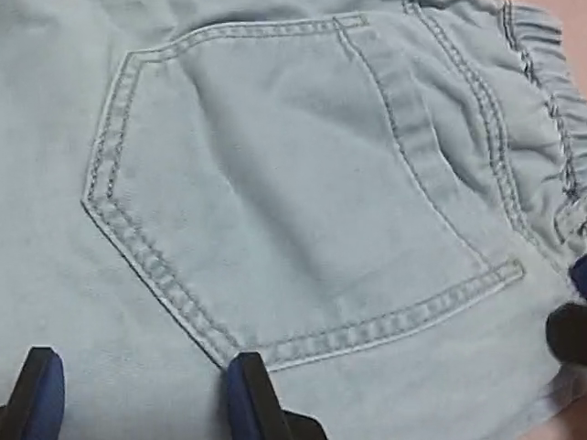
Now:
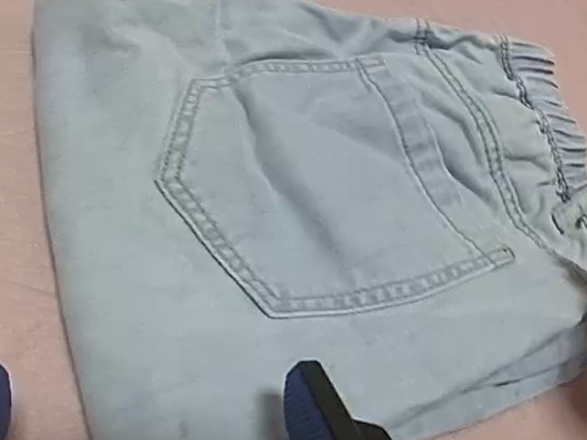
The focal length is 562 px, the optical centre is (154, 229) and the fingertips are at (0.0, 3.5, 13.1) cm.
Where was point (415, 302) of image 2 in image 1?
[415, 336]
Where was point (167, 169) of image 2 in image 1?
[97, 185]
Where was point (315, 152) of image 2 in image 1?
[286, 144]
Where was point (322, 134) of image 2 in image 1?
[293, 119]
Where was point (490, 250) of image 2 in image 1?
[498, 263]
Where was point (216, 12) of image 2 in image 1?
out of view
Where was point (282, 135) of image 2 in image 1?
[244, 123]
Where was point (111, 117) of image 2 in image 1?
[27, 116]
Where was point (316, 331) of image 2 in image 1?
[295, 387]
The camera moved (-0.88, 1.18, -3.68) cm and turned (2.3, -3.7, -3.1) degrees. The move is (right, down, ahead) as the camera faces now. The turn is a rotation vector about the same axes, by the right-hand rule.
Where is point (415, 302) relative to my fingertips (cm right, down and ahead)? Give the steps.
Same point in image 1: (415, 336)
Lens distortion: noticeable, but triangulation still works here
Without the rotation = (415, 336) rotated by (-2.3, 3.7, 3.1) degrees = (456, 379)
Shift in y = 379 - 302 = 77 px
Pixels from centre = 379 - 229 = 150 px
Depth = (focal length * move down - pixels from centre * move ahead) / shift = (562 * 1.18 - 150 * (-3.68)) / 77 = (663.16 - (-552)) / 77 = 1215.16 / 77 = 15.8 cm
Right of the camera: about 8.0 cm
Down from the camera: about 2.2 cm
From the fingertips = (right, down, depth) - fingertips = (8.0, 2.2, 15.8) - (0.0, 3.5, 13.1) = (8.0, -1.3, 2.7) cm
Is that point where the fingertips would close? no
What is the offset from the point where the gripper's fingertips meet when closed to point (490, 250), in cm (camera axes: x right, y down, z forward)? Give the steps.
Same point in image 1: (498, 263)
Lens distortion: noticeable, but triangulation still works here
Without the rotation = (498, 263) rotated by (-2.3, 3.7, 3.1) degrees = (548, 308)
Shift in x = 548 - 490 = 58 px
Pixels from centre = 548 - 154 = 394 px
Depth = (focal length * move right - pixels from centre * move ahead) / shift = (562 * (-0.88) - 394 * (-3.68)) / 58 = (-494.56 - (-1449.92)) / 58 = 955.36 / 58 = 16.5 cm
Right of the camera: about 11.3 cm
Down from the camera: about 0.7 cm
From the fingertips = (right, down, depth) - fingertips = (11.3, 0.7, 16.5) - (0.0, 3.5, 13.1) = (11.3, -2.8, 3.4) cm
Is that point where the fingertips would close? no
